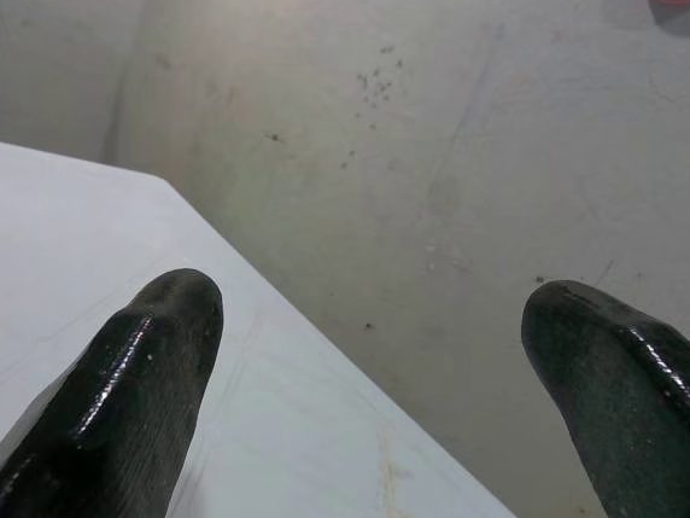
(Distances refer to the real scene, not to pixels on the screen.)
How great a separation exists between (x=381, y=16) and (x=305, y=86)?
0.17 m

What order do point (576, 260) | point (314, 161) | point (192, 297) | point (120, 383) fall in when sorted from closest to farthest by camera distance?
point (120, 383), point (192, 297), point (576, 260), point (314, 161)

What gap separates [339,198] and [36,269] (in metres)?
0.48

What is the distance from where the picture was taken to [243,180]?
3.070ft

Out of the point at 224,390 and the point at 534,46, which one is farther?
the point at 534,46

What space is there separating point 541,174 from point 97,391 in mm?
548

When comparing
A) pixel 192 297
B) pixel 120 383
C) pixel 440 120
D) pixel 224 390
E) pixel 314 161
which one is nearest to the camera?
pixel 120 383

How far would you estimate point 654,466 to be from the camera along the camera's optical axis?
67mm

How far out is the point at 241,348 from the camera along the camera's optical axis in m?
0.38

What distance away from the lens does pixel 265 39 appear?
92.9cm

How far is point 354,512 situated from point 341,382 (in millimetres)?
143

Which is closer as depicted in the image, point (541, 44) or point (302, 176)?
point (541, 44)

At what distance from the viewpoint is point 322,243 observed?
2.594ft

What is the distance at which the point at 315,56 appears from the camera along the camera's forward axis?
835mm

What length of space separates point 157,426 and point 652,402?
0.07 meters

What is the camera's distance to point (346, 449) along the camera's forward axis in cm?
31.7

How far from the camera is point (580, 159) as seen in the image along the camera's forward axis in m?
0.51

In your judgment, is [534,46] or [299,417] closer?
[299,417]

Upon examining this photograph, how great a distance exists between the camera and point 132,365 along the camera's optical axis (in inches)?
2.60

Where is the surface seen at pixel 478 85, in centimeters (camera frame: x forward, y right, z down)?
(60.8, 16.7, -21.7)

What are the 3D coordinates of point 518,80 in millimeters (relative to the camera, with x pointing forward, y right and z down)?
(570, 203, -209)

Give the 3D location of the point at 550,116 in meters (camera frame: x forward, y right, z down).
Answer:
(0.536, 0.227, -0.157)

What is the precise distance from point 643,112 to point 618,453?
19.66 inches
